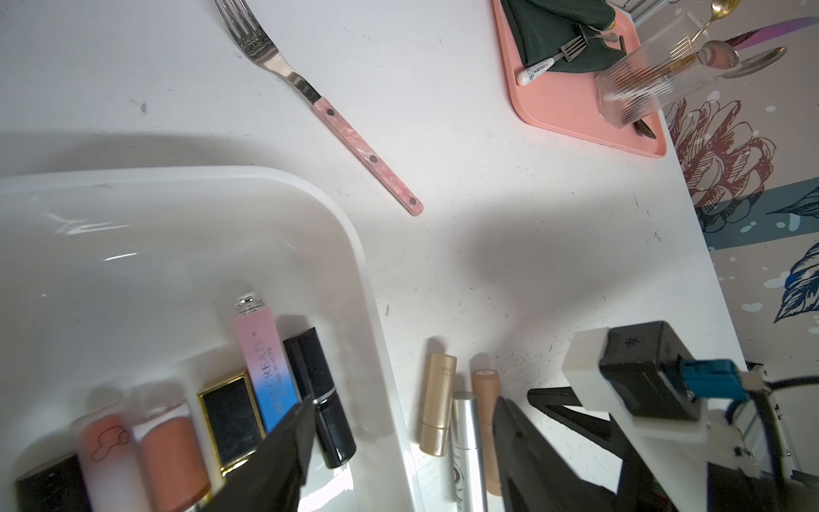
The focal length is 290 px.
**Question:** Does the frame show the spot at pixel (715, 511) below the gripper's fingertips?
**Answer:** yes

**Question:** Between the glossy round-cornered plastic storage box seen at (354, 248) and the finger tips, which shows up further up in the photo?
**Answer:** the glossy round-cornered plastic storage box seen at (354, 248)

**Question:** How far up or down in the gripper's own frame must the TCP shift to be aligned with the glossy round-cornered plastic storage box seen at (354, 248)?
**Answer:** up by 2.1 cm

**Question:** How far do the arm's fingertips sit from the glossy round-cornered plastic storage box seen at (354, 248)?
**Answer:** 8.0 cm

